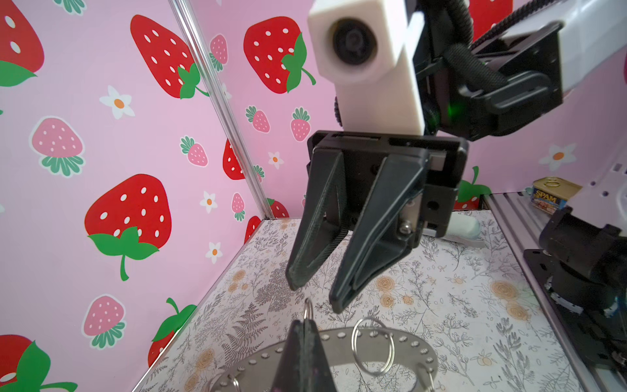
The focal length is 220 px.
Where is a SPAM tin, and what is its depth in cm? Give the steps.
Pixel: (551, 195)
Endpoints: (546, 213), (559, 178)
Span in the image = sqrt((559 - 546)^2 + (213 - 178)^2) = 37 px
Actual span ≈ 8.6 cm
Distance from the camera = focal length * actual span / span in the image = 220 * 8.6 / 37 = 51.1 cm
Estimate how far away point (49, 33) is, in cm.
40.2
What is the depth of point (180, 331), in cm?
55.6
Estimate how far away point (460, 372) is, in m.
0.322
